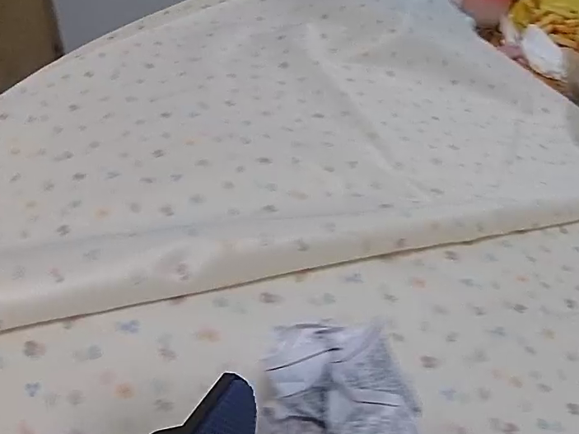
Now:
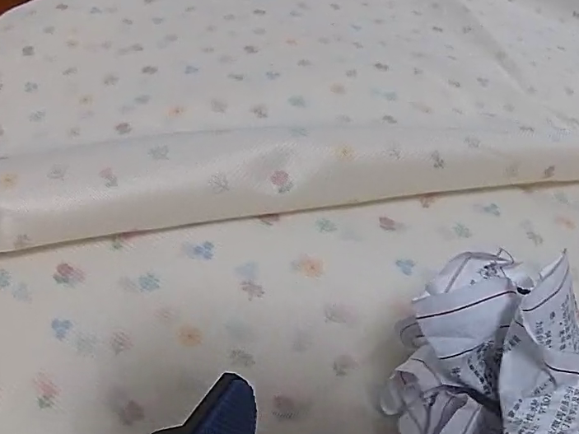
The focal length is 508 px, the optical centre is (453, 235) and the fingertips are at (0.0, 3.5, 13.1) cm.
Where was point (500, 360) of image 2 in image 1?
[327, 397]
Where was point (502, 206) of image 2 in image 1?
[364, 274]
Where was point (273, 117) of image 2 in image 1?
[177, 214]
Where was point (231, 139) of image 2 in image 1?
[143, 241]
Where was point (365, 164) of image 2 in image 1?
[244, 253]
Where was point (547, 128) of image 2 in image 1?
[405, 202]
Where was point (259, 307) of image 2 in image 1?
[174, 367]
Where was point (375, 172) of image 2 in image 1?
[253, 259]
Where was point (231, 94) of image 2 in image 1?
[143, 196]
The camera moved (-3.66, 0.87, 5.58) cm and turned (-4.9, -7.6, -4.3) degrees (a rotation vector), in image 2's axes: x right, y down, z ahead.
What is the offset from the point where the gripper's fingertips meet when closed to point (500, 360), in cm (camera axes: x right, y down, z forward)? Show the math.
Same point in image 1: (327, 397)
Lens distortion: too large to triangulate
Estimated depth ≈ 11.7 cm
Right of the camera = (x - centre x) * depth / focal length = (500 - 453) * 11.7 / 508 = 1.1 cm
Down from the camera = (y - centre y) * depth / focal length = (360 - 235) * 11.7 / 508 = 2.9 cm
Offset = (right, down, depth) - fingertips = (1.1, 2.9, 11.7) - (0.0, 3.5, 13.1) = (1.1, -0.6, -1.4) cm
Would the fingertips close on that exact spot? yes
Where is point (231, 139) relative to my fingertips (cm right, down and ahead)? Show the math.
Same point in image 1: (143, 241)
Lens distortion: too large to triangulate
Estimated depth ≈ 17.0 cm
Right of the camera ≈ -8.1 cm
Down from the camera ≈ -3.5 cm
Offset = (right, down, depth) - fingertips = (-8.1, -3.5, 17.0) - (0.0, 3.5, 13.1) = (-8.1, -7.0, 3.9) cm
Would the fingertips close on that exact spot? no
